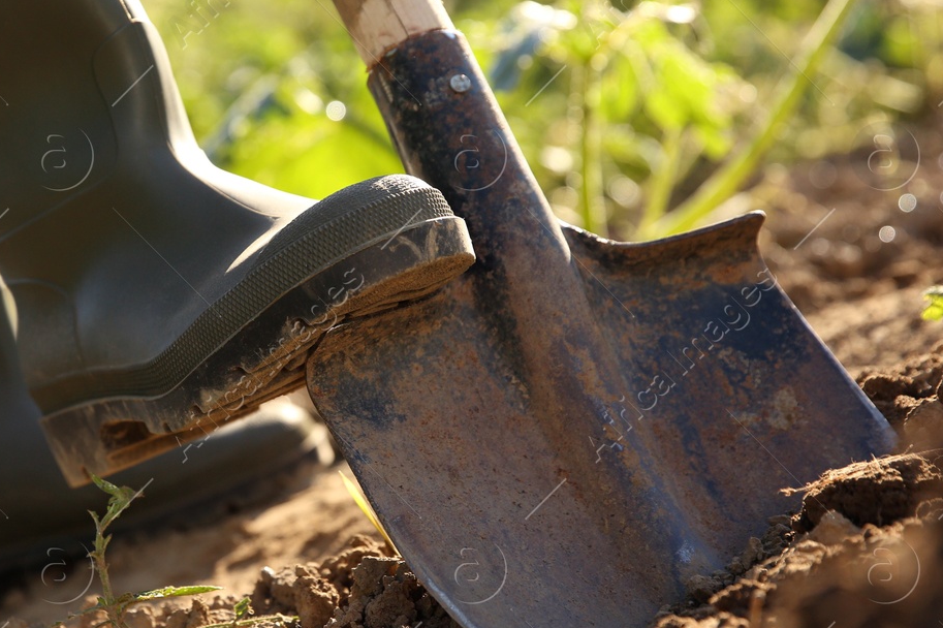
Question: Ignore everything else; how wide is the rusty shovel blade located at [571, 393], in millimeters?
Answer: 222 mm

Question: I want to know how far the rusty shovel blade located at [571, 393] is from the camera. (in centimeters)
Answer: 71.2 cm

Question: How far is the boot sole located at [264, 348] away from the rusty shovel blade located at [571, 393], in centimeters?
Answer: 14.6 cm

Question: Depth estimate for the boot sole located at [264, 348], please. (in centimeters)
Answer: 67.5 cm

